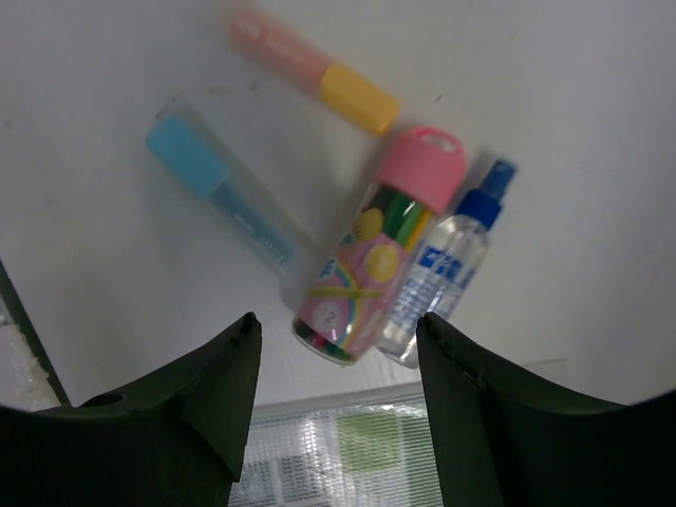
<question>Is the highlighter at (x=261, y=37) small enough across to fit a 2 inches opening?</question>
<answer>yes</answer>
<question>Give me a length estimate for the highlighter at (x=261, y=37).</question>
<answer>4.1 inches or so.</answer>
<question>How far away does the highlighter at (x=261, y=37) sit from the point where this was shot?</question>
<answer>The highlighter at (x=261, y=37) sits about 8.8 inches away.</answer>
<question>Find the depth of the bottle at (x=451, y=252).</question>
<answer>9.4 inches, roughly.</answer>
